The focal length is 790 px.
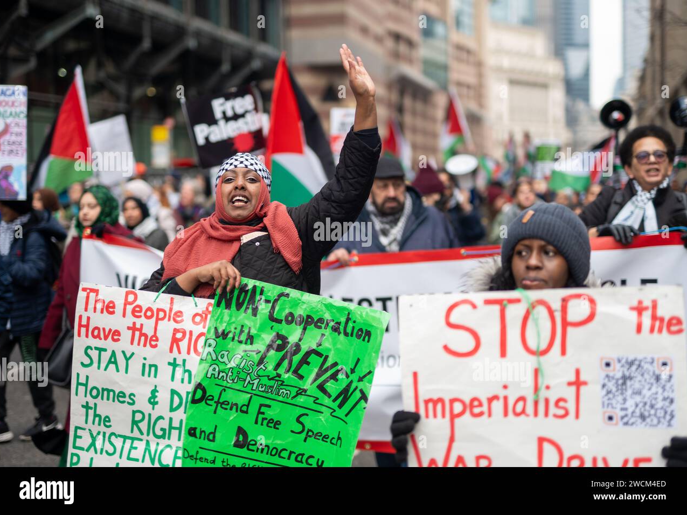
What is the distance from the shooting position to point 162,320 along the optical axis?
9.65 feet

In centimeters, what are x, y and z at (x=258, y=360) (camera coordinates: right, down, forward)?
(-30, 36, 278)

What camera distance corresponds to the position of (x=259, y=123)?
8.00 metres

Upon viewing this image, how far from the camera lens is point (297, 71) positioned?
3725 centimetres

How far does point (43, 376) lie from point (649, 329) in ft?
12.7

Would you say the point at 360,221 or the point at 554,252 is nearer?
the point at 554,252

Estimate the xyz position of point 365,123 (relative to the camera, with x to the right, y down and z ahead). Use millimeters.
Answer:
(83, -518, 3049)

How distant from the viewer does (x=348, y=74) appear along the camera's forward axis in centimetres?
318

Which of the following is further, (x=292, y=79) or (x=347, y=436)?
(x=292, y=79)

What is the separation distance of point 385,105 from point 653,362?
45.8 m

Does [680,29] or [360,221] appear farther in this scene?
[680,29]

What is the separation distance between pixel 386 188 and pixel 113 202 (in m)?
1.88

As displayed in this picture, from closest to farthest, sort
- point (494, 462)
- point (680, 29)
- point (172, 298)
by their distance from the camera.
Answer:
1. point (494, 462)
2. point (172, 298)
3. point (680, 29)

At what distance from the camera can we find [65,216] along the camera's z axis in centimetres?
1118

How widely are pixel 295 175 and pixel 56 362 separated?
318 cm

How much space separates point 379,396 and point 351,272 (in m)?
0.90

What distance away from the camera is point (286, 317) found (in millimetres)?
2793

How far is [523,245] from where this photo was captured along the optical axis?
9.06ft

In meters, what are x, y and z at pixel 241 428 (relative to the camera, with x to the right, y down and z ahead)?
(-0.35, 0.59, 2.75)

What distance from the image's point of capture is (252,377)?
2769 millimetres

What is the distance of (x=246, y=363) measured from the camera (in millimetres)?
2781

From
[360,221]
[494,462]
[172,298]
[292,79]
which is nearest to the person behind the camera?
[494,462]

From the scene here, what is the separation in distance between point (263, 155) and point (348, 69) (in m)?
4.83
